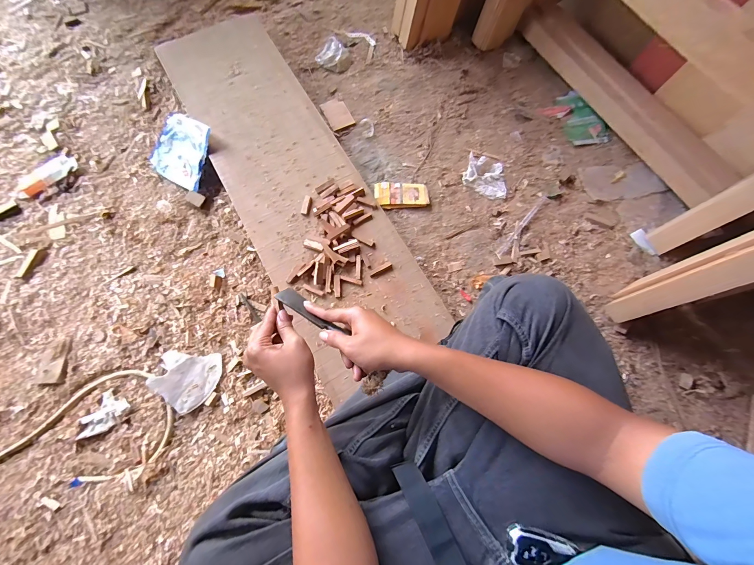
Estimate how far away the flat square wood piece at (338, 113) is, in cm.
82.6
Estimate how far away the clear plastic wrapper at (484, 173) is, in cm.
74.9
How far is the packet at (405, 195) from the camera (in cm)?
73.6
